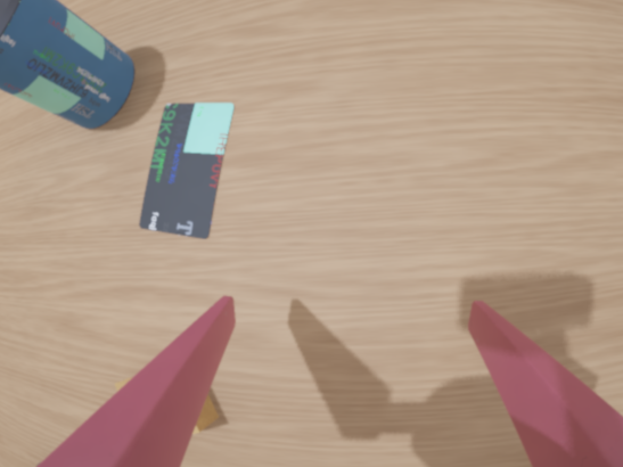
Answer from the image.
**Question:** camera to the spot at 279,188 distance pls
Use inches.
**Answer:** 8.2 in.

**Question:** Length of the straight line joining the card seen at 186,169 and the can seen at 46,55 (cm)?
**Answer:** 11.5 cm.

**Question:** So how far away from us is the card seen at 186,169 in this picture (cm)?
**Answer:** 22.3 cm.

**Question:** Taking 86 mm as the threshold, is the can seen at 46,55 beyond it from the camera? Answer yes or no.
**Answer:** Yes.

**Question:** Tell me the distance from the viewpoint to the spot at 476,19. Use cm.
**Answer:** 19.3 cm.

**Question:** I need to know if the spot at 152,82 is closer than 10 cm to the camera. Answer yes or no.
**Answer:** No.

